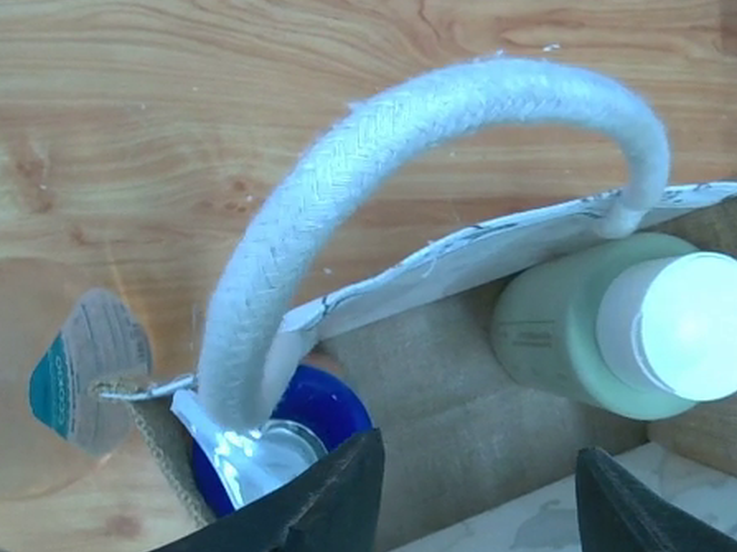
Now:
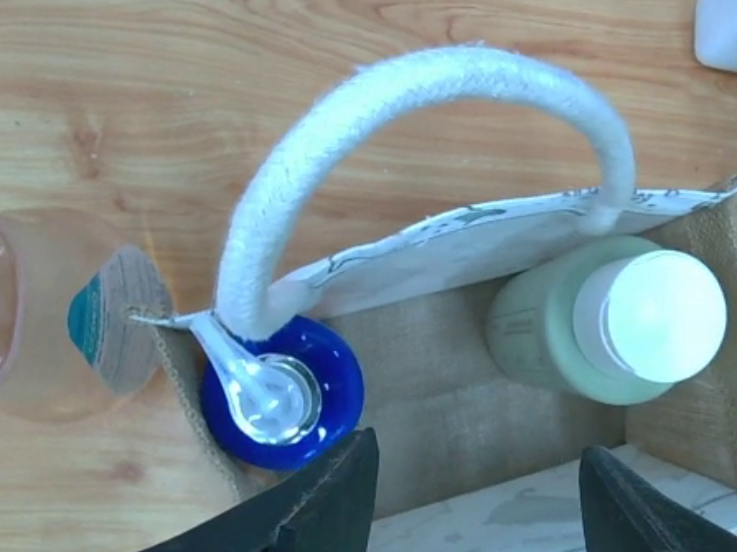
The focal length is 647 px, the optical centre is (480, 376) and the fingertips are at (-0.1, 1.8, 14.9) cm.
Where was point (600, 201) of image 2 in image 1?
[624, 205]
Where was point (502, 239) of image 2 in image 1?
[506, 244]
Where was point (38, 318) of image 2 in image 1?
out of view
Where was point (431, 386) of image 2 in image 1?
[438, 401]
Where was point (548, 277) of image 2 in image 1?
[563, 284]
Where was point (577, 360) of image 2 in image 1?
[604, 376]
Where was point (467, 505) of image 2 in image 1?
[489, 524]
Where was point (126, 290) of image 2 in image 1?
[95, 343]
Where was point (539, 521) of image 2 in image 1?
[571, 543]
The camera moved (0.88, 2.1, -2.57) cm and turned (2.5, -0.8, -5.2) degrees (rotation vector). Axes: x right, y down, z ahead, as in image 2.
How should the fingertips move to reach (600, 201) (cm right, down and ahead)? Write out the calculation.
Match in image 1: (624, 205)
Lens distortion: small
Without the rotation = (624, 205) rotated by (-2.5, 0.8, 5.2) degrees = (646, 248)
Parallax in y = 248 - 201 = 47 px
Pixels from centre = 248 - 376 = -128 px
Depth = (focal length × move down - pixels from centre × move ahead) / parallax = (647 × 2.1 - (-128) × (-2.57)) / 47 = (1358.7 - 328.96) / 47 = 1029.74 / 47 = 21.9 cm
Right of the camera = (x - centre x) × depth / focal length = (600 - 480) × 21.9 / 647 = 4.1 cm
Down from the camera = (y - centre y) × depth / focal length = (201 - 376) × 21.9 / 647 = -5.9 cm
From the fingertips = (right, down, depth) - fingertips = (4.1, -5.9, 21.9) - (-0.1, 1.8, 14.9) = (4.2, -7.7, 7.0) cm
Between the fingers? no
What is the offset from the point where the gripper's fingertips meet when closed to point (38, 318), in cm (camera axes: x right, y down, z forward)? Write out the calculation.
Match in image 1: out of view, so can't triangulate
Estimated depth ≈ 19.5 cm
Right of the camera ≈ -13.5 cm
Down from the camera ≈ -1.8 cm
From the fingertips = (right, down, depth) - fingertips = (-13.5, -1.8, 19.5) - (-0.1, 1.8, 14.9) = (-13.4, -3.6, 4.6) cm
Between the fingers? no
